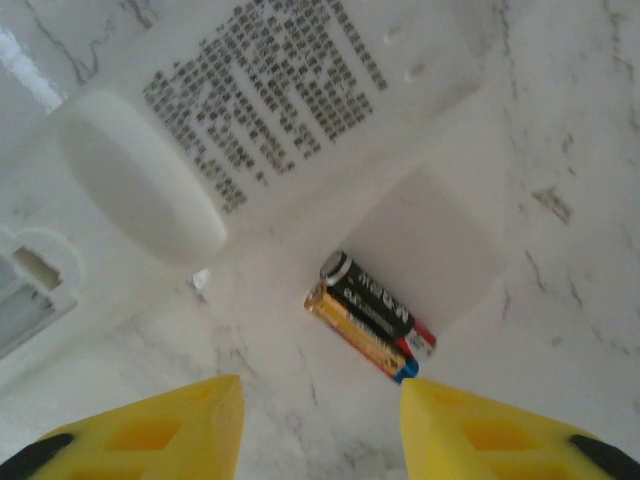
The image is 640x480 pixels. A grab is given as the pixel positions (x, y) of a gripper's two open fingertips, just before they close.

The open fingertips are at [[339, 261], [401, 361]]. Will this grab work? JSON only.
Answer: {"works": false, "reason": "finger_hits_object"}

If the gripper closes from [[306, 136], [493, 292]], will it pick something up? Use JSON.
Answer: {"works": false, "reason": "misses"}

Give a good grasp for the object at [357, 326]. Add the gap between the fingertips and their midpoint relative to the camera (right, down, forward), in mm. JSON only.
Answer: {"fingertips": [[324, 356], [424, 267]], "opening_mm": 43, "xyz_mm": [16, 22, 120]}

